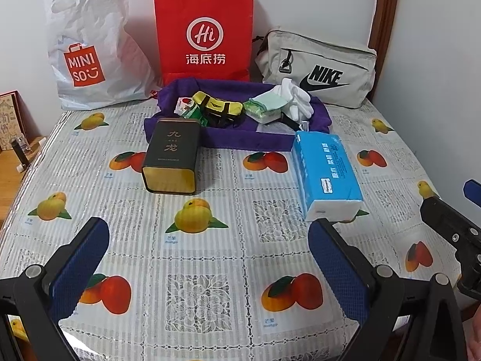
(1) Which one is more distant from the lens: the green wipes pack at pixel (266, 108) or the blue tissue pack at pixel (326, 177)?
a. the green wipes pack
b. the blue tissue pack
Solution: a
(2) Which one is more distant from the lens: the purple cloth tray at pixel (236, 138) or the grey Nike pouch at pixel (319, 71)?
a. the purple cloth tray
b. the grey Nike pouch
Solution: b
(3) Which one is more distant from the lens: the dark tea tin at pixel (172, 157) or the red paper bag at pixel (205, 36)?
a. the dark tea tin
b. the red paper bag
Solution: b
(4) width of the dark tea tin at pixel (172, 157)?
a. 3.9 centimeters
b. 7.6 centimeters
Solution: b
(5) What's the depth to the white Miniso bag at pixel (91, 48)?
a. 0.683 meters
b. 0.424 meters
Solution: b
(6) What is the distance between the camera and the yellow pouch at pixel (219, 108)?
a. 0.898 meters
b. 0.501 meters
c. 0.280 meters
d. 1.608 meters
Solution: b
